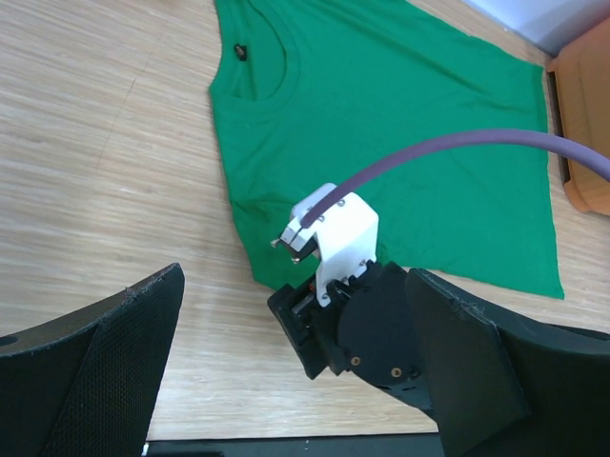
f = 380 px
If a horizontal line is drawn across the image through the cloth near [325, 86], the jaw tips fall below it.
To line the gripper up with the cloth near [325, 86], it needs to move 3 centimeters right.
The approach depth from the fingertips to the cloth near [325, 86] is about 37 centimeters.
